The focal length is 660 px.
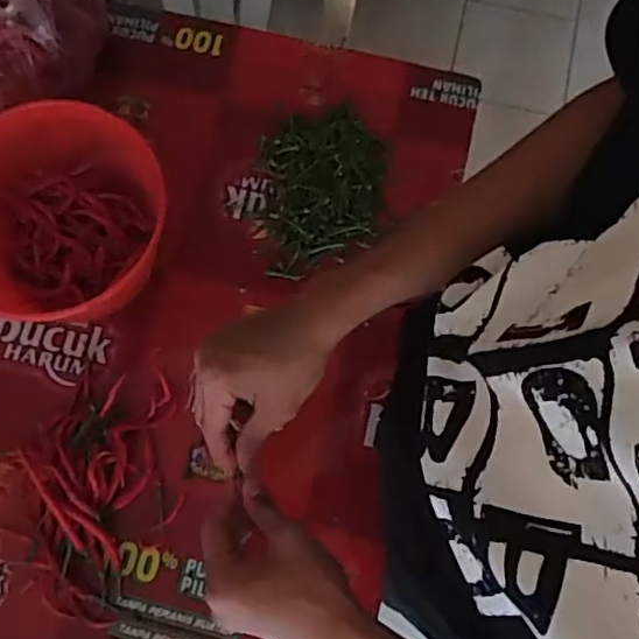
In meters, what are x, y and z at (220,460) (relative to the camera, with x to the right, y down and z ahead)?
(-0.073, 0.103, 0.484)

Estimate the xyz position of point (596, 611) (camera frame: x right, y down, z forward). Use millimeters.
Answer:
(106, 112, 261)

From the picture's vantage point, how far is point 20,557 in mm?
659

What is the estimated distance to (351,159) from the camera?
2.635 feet

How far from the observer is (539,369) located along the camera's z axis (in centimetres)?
28.8

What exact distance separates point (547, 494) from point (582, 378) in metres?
0.07

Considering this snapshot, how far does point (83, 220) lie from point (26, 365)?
180mm

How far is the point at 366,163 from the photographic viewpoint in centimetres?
80.8

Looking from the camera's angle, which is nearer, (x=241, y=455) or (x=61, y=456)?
(x=241, y=455)

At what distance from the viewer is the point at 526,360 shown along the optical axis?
0.30 m

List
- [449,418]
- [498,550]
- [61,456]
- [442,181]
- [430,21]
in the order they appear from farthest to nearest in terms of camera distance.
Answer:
[430,21], [442,181], [61,456], [449,418], [498,550]

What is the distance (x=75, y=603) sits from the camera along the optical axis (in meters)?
0.64

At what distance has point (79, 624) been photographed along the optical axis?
0.66 metres

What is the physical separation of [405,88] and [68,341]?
0.52m

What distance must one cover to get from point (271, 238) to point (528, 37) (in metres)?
1.41

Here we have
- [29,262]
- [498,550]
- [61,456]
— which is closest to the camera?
[498,550]

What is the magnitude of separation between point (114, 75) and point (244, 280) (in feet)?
1.06

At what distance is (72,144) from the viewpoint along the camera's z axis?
2.348 feet

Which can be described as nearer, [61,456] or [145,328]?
[61,456]

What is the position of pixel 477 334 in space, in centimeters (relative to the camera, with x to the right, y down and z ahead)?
(8.6, 0.8, 36.9)

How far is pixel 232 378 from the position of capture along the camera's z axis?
44.8cm

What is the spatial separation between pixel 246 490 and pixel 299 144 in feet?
1.51

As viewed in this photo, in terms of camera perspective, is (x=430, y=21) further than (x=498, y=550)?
Yes
